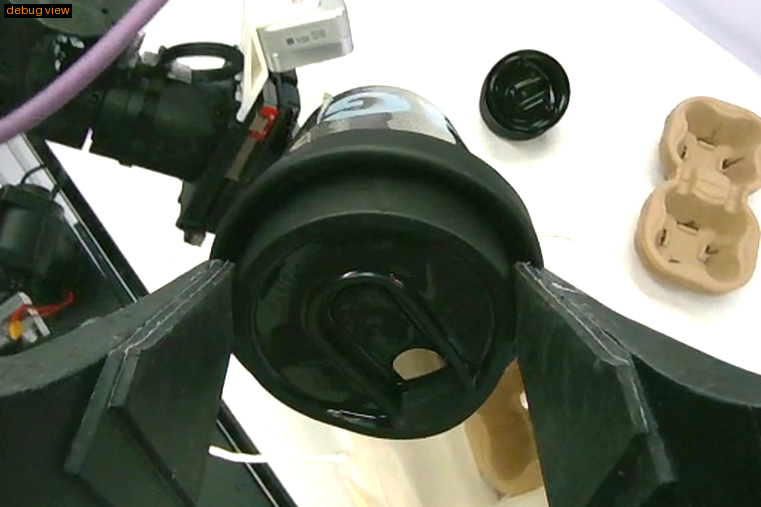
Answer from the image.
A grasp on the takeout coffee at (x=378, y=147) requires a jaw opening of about 0.076 m.
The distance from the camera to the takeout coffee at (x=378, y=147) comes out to 0.135 m.
